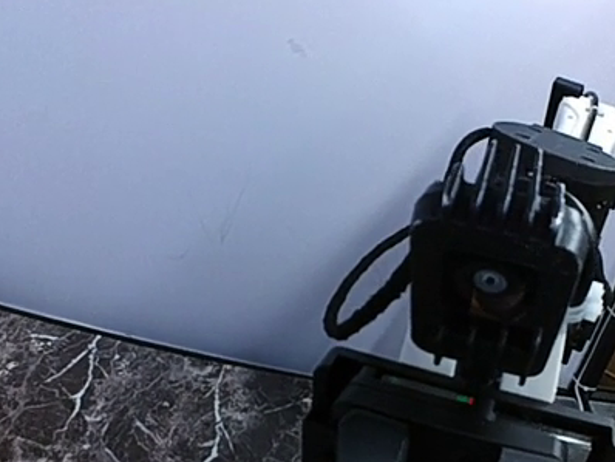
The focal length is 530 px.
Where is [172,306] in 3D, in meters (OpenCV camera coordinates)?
(-0.190, 0.103, 0.721)

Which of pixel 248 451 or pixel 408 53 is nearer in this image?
pixel 248 451

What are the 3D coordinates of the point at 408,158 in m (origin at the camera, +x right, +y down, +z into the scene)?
(0.120, -0.088, 0.628)

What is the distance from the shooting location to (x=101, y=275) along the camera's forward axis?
71.3 cm

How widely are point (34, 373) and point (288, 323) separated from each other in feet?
1.12

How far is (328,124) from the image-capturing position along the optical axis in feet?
2.04

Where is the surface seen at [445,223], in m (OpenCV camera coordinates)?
(0.028, -0.002, 0.105)

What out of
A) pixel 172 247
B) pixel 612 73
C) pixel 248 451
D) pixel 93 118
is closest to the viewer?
pixel 248 451

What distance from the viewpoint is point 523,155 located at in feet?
0.36

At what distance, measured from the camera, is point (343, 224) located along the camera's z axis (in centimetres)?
66.3

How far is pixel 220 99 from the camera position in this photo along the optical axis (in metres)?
0.62

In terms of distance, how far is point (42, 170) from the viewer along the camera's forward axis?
668 millimetres

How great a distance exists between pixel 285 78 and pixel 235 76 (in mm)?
59

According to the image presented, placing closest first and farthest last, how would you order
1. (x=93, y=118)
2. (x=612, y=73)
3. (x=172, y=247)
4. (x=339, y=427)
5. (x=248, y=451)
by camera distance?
1. (x=339, y=427)
2. (x=248, y=451)
3. (x=612, y=73)
4. (x=93, y=118)
5. (x=172, y=247)

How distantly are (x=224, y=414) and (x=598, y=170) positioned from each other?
1.621ft

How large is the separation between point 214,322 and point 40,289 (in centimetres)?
27.6

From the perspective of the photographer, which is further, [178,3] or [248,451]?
[178,3]

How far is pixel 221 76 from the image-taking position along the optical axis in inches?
24.12

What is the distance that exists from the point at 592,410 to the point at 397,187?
1.475 ft

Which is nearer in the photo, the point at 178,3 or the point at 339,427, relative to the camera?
the point at 339,427

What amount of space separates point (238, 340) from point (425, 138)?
0.37 m

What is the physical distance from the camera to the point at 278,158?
0.64m

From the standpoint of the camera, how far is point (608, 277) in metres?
0.66
